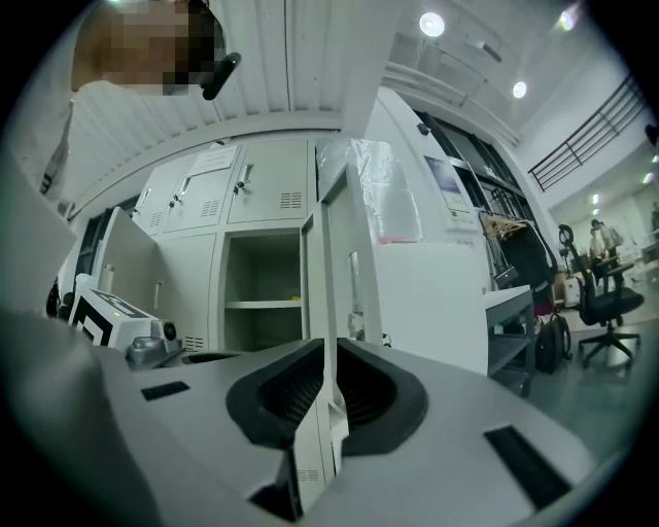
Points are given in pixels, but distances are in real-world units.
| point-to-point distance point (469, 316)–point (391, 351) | 0.50 metres |
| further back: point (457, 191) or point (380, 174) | Point (457, 191) |
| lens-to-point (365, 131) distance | 1.20 metres |
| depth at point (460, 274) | 0.41 metres |
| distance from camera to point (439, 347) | 0.35 metres |
